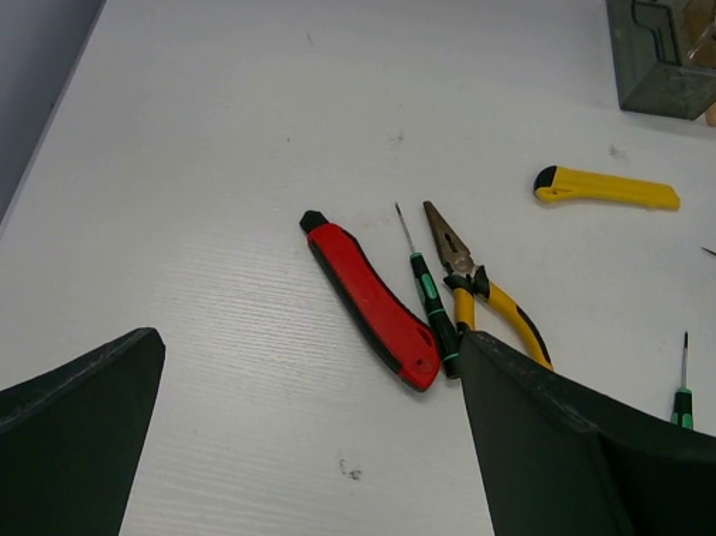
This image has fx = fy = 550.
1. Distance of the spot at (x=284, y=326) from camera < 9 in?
no
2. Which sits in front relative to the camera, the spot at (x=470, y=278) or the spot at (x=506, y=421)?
the spot at (x=506, y=421)
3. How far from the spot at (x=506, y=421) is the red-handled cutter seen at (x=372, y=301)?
10.5 in
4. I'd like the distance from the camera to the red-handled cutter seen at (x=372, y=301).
14.9 in
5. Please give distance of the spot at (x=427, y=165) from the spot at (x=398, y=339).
6.4 in
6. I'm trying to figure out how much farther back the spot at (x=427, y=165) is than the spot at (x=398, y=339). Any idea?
3.6 in
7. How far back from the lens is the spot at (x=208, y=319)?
15.2 in
